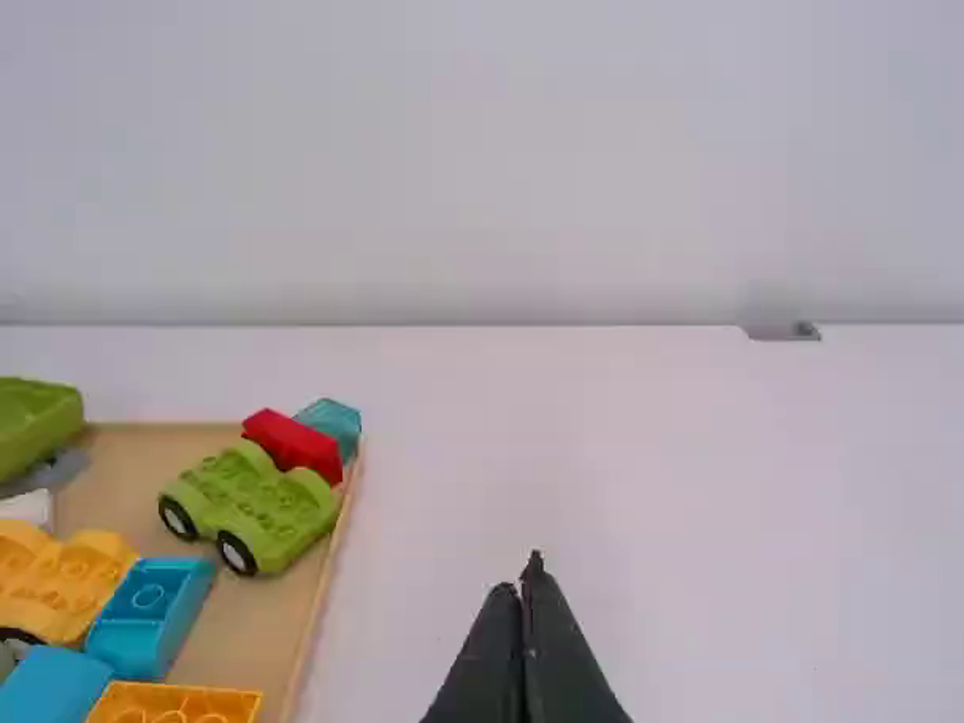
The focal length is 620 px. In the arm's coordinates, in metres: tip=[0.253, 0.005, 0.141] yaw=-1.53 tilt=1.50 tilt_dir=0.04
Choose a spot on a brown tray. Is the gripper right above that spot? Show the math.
Brown tray: pixel (148, 454)
Where the gripper would land: below the image
Offset right in the image ≈ -0.248 m
Offset up in the image ≈ 0.264 m
Image right, in the arm's axes = (cos(yaw), sin(yaw)) = (cos(-1.53), sin(-1.53)) = (0.041, -0.999)
Image up, in the arm's axes = (-sin(yaw), cos(yaw)) = (0.999, 0.041)
Move = offset right × image right + offset up × image up = -0.248 × (0.041, -0.999) + 0.264 × (0.999, 0.041) = (0.254, 0.259) m
New position = tip + move = (0.253, 0.005) + (0.254, 0.259) = (0.507, 0.264) m
Length of the move = √(0.254² + 0.259²) = 0.363 m
Lined up (within 0.02 m)? 0.363 ≥ 0.02, so no
